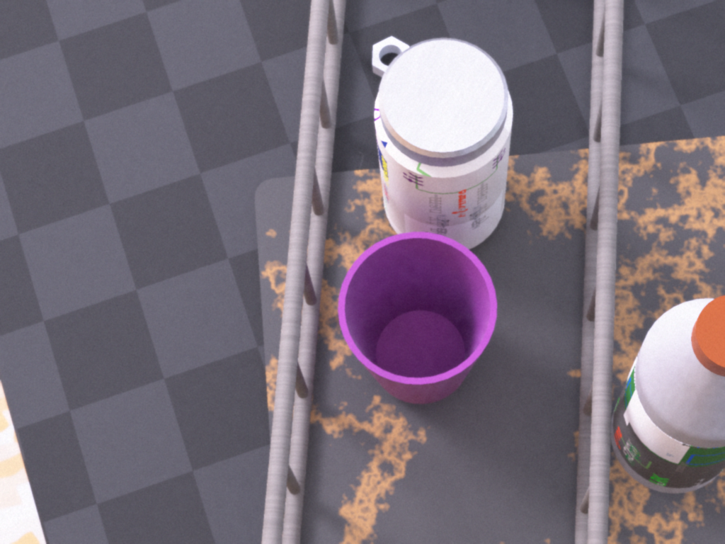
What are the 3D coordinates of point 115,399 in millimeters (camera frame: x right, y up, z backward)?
(-126, -65, -839)

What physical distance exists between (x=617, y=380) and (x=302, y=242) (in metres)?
0.18

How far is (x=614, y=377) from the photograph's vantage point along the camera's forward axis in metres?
0.83

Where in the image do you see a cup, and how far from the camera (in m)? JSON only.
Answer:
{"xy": [418, 314], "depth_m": 0.838}

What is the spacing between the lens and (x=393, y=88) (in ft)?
2.40

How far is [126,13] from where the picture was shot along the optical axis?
0.90 metres

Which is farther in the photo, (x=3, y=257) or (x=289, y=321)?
(x=3, y=257)

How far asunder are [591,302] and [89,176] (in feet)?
0.91

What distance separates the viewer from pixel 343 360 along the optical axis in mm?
837

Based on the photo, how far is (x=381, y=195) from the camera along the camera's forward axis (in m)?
0.86

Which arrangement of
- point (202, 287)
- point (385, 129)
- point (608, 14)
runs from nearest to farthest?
1. point (385, 129)
2. point (608, 14)
3. point (202, 287)

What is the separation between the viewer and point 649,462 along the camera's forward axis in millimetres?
763

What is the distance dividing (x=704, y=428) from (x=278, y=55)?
337 millimetres

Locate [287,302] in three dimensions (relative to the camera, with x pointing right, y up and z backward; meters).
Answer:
(-0.034, -0.014, -0.752)

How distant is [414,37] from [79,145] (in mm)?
190

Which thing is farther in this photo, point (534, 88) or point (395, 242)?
point (534, 88)

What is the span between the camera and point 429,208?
0.78 metres

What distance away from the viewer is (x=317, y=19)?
0.79 metres
